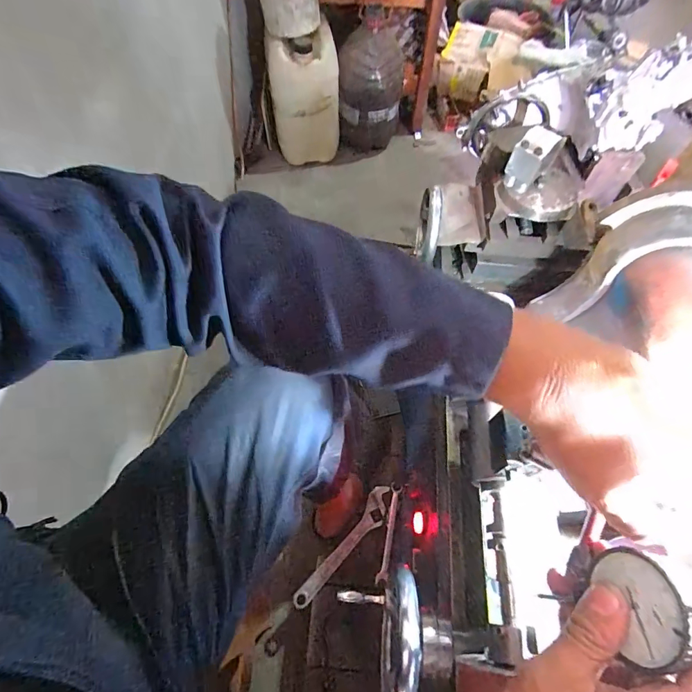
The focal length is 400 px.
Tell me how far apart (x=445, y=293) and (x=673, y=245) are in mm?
340

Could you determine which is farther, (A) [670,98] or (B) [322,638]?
(A) [670,98]

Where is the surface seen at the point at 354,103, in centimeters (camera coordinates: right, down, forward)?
(3.1, -91.9, 154.8)

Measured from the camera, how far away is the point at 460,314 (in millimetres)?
227

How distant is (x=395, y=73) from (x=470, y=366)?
5.292 ft

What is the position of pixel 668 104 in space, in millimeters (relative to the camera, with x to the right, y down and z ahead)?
(1094, -817, 1373)

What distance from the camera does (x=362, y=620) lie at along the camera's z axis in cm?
80.5

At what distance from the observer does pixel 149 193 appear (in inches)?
9.00

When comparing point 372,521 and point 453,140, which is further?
point 453,140

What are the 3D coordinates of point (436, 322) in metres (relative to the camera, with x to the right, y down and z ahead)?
(0.051, -0.013, 0.229)

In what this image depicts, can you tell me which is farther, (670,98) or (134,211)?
(670,98)

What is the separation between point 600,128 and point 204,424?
1.657 meters

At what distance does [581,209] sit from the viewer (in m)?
0.749

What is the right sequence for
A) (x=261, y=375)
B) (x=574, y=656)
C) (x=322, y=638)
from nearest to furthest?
(x=574, y=656), (x=261, y=375), (x=322, y=638)

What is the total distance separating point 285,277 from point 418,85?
6.337ft

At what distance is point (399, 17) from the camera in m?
1.537

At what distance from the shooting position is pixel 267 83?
4.844 feet

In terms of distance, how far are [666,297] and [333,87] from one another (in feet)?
4.740

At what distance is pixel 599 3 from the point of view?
1.902 m

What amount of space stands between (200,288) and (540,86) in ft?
5.227

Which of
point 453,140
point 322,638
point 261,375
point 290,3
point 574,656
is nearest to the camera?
point 574,656

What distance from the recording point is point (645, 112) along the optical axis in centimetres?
135.3

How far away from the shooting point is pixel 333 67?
4.615 ft
